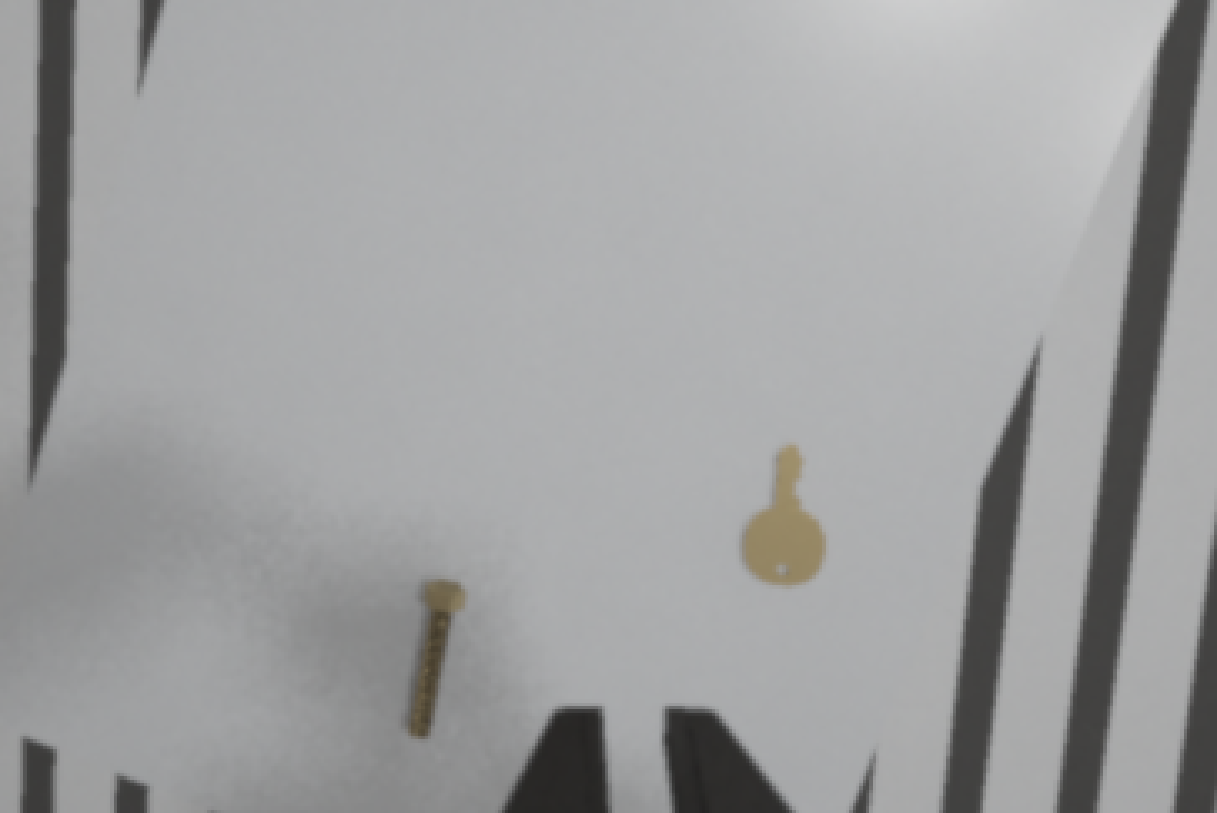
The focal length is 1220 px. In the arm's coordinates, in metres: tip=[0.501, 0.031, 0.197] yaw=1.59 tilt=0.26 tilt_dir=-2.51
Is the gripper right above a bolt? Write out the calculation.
Bolt: at (436, 644)
Going straight down, the gripper lands at: (698, 332)
Gap right in the image ~ -0.085 m
Gap up in the image ~ -0.109 m
Image right, in the arm's axes = (cos(yaw), sin(yaw)) = (cos(1.59), sin(1.59)) = (-0.019, 1.000)
Image up, in the arm's axes = (-sin(yaw), cos(yaw)) = (-1.000, -0.019)
Move = gap right * image right + gap up * image up = -0.085 * (-0.019, 1.000) + (-0.109) * (-1.000, -0.019) = (0.111, -0.083) m
Target = tip + move = (0.501, 0.031) + (0.111, -0.083) = (0.612, -0.052) m
Length of the move = sqrt(0.111**2 + (-0.083)**2) = 0.139 m
Lined up (within 0.02 m)? 0.139 >= 0.02, so no
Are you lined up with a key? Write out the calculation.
Key: at (784, 530)
Going straight down, the gripper lands at: (698, 332)
Gap right in the image ~ 0.030 m
Gap up in the image ~ -0.065 m
Image right, in the arm's axes = (cos(yaw), sin(yaw)) = (cos(1.59), sin(1.59)) = (-0.019, 1.000)
Image up, in the arm's axes = (-sin(yaw), cos(yaw)) = (-1.000, -0.019)
Move = gap right * image right + gap up * image up = 0.030 * (-0.019, 1.000) + (-0.065) * (-1.000, -0.019) = (0.064, 0.031) m
Target = tip + move = (0.501, 0.031) + (0.064, 0.031) = (0.565, 0.062) m
Length of the move = sqrt(0.064**2 + 0.031**2) = 0.071 m
Lined up (within 0.02 m)? 0.071 >= 0.02, so no
